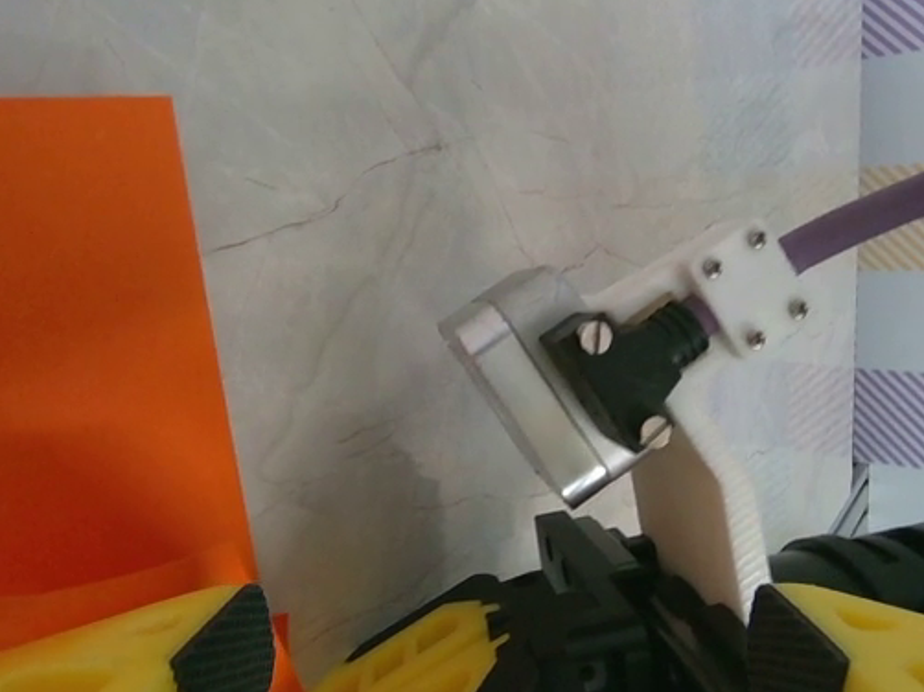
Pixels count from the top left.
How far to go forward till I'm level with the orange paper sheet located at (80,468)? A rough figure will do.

About 0.02 meters.

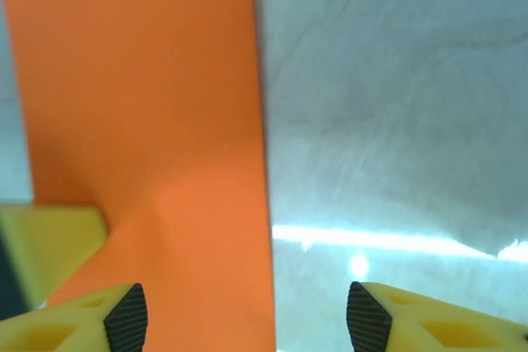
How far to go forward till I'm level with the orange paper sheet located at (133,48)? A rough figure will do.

About 0.09 meters.

